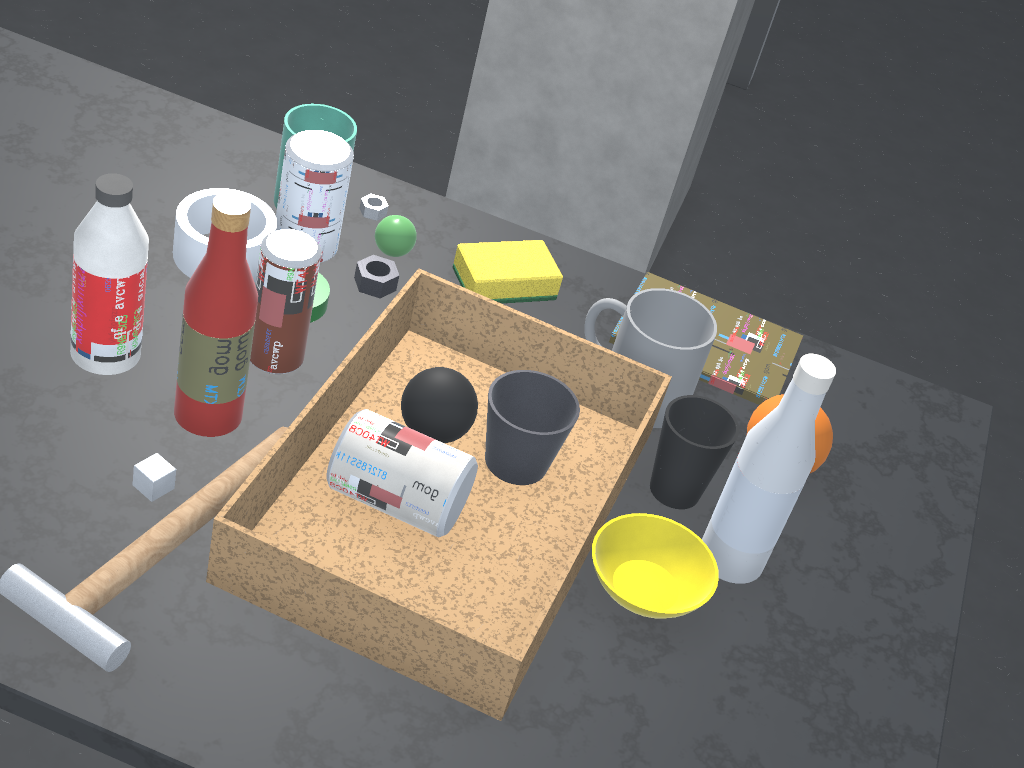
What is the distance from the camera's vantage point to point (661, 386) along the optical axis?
1.434 m

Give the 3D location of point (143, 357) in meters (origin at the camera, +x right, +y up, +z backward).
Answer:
(-0.335, 0.024, -1.428)

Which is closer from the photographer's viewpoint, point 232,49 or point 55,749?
point 55,749

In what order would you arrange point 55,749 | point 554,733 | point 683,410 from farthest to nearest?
point 55,749 > point 683,410 > point 554,733

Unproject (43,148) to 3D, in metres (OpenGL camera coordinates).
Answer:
(-0.484, 0.244, -1.626)

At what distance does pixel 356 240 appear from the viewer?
162.2cm

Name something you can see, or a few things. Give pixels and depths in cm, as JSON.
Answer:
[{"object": "can", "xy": [401, 472], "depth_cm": 129.5}, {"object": "sponge", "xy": [508, 270], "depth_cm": 158.5}]

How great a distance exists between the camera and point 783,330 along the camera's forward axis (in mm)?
1642

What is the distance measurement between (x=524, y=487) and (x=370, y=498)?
15.9 centimetres

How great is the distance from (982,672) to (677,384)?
105.9 centimetres

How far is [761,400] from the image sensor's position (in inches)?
61.34

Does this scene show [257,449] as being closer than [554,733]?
No

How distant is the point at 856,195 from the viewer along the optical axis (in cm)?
318.3

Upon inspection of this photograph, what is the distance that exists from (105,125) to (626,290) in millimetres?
583

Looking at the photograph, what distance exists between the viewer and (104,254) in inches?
51.74

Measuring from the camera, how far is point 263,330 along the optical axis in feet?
4.635

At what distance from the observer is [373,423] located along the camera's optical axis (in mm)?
1316

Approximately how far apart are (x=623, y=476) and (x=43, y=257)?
59.3 cm
